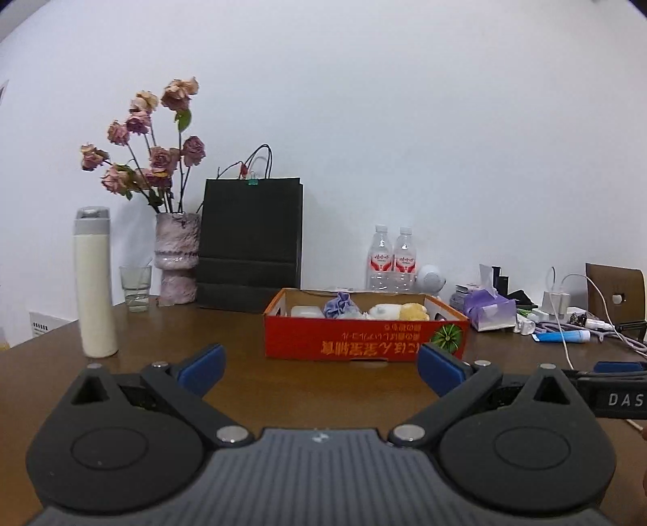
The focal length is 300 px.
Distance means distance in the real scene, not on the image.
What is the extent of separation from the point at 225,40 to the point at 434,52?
2.215 ft

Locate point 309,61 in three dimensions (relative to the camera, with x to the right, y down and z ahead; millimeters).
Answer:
(-37, -626, 744)

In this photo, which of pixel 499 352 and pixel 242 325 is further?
pixel 242 325

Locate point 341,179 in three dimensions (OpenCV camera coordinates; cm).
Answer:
(5.2, -24.9, 78.7)

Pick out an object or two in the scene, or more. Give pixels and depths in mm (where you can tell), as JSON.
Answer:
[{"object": "glass", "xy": [136, 288]}, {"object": "white bottle", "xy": [94, 283], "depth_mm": 347}, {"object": "yellow plush", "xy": [415, 312]}, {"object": "purple tissue pack", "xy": [488, 308], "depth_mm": 582}, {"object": "purple cloth", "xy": [341, 305], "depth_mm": 538}, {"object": "red cardboard box", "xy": [365, 338], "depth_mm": 437}]

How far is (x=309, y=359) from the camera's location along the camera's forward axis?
17.51 inches

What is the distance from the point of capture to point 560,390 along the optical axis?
0.066 meters

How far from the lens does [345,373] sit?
0.408m

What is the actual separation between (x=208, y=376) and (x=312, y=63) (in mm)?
914

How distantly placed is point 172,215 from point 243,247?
0.205 m

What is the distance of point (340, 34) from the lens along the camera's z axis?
2.392 ft

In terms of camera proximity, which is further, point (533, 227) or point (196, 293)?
point (533, 227)

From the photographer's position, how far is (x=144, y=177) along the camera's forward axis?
60.0cm

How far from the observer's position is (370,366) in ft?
1.423

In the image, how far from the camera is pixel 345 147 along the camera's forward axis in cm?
77.6

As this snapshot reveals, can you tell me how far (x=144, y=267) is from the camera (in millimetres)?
626

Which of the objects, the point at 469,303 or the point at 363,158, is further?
the point at 363,158

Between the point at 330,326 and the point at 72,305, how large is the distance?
1.028 m
